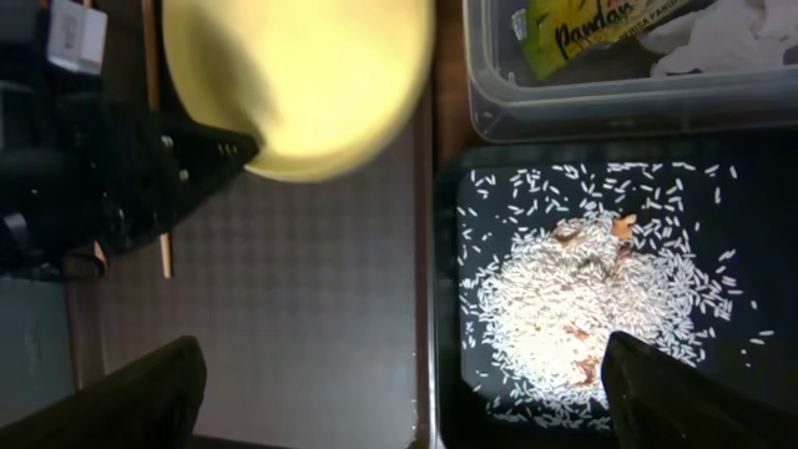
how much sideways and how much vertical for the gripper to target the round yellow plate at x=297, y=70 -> Left 6.9 centimetres / up 5.1 centimetres.
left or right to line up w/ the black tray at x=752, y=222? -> Right.
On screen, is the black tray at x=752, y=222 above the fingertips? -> Yes.
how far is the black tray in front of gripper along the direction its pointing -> About 13.3 centimetres.
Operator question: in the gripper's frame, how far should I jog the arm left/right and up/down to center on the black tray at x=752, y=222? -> Right 19.9 centimetres / down 2.2 centimetres.
